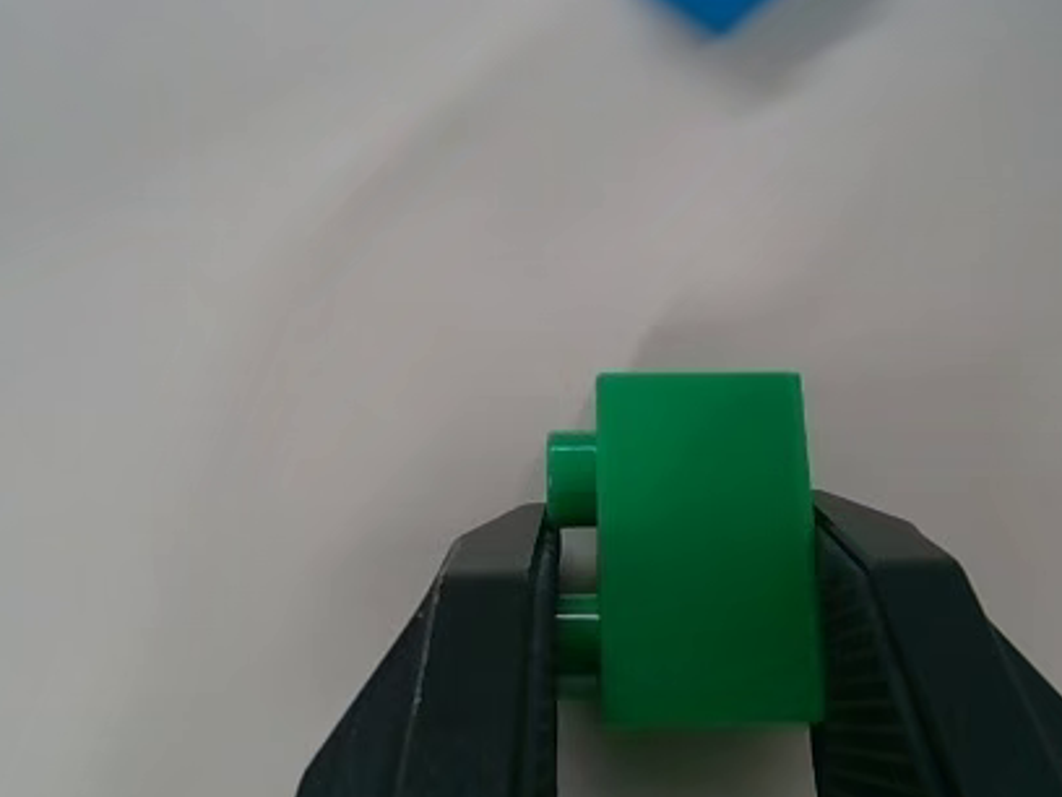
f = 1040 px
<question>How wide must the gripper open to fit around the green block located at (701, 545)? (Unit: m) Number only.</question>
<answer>0.018</answer>
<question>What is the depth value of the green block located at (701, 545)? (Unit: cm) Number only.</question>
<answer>8.5</answer>
